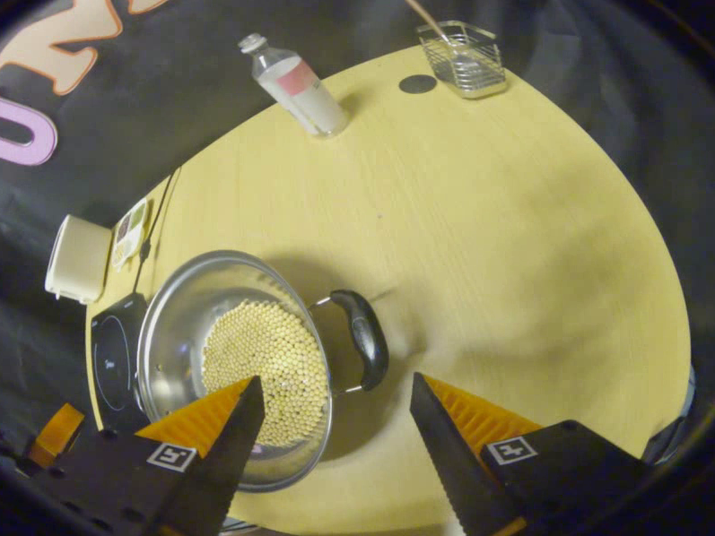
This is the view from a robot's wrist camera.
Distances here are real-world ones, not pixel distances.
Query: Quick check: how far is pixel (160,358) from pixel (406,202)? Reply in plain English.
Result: approx 0.35 m
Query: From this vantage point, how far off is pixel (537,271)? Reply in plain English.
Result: Its depth is about 0.21 m.
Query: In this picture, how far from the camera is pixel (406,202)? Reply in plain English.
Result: It's roughly 0.27 m from the lens.
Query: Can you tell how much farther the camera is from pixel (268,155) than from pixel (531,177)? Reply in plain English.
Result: Around 0.16 m deeper.
